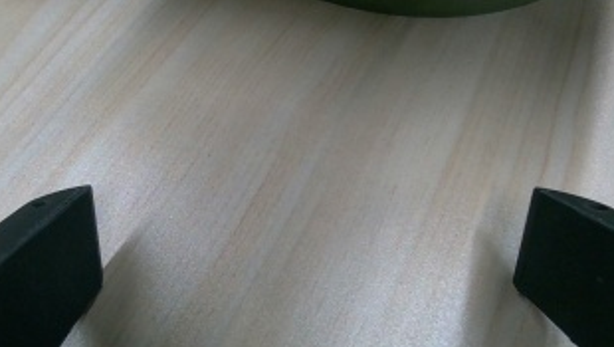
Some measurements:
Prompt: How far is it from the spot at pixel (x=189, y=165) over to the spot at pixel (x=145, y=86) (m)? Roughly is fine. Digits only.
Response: 0.03

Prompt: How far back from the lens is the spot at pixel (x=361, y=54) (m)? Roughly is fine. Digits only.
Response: 0.13

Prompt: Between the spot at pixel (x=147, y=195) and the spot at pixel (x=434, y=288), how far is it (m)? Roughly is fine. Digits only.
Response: 0.07

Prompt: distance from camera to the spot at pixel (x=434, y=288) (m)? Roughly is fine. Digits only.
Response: 0.10

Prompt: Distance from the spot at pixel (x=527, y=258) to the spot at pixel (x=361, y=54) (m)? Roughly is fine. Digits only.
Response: 0.07

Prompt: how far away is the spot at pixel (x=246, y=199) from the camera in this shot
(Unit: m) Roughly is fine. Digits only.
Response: 0.11

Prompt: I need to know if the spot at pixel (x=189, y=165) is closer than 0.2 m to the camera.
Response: Yep

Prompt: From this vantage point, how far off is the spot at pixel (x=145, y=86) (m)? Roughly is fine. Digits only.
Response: 0.12

